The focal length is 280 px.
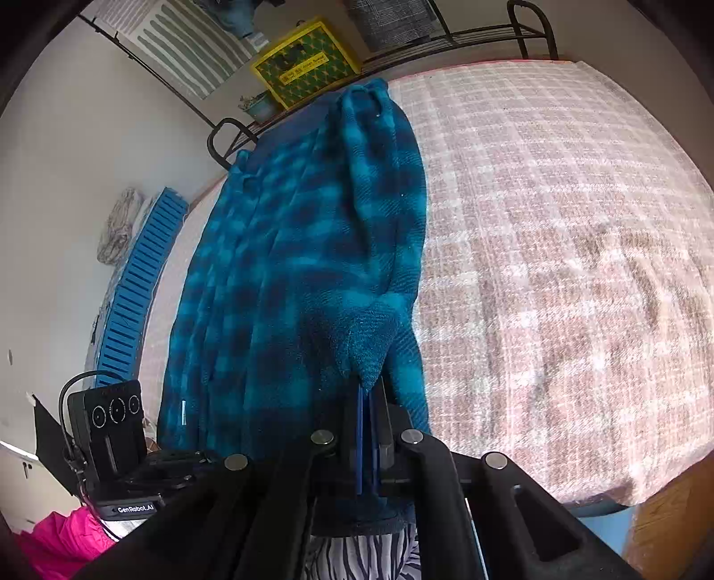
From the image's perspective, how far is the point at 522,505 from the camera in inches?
1.95

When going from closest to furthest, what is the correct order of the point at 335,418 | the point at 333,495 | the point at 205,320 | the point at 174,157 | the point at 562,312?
the point at 333,495, the point at 335,418, the point at 562,312, the point at 205,320, the point at 174,157

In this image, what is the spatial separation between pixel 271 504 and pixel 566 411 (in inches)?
6.49

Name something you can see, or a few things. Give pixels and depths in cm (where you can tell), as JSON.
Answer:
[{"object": "yellow box", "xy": [308, 62]}, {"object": "blue slatted panel", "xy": [138, 285], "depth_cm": 139.7}]

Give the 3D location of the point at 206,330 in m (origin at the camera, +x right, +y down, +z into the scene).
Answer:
(-0.176, 0.023, 0.282)

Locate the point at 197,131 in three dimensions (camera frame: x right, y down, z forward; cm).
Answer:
(-103.5, -114.1, 124.8)

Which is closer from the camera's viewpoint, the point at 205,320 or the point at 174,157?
the point at 205,320

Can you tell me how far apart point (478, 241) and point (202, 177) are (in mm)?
2093

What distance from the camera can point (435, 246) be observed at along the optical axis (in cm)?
20.9

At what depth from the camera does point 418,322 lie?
0.633ft

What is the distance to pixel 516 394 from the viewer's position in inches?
5.74

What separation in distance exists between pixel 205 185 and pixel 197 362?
78.20 inches

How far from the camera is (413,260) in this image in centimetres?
18.5

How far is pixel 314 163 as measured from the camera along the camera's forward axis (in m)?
0.281

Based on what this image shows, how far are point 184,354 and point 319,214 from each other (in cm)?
22.9

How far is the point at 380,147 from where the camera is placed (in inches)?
8.75

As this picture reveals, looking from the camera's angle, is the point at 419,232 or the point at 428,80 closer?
the point at 419,232

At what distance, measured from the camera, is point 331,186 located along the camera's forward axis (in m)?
0.249
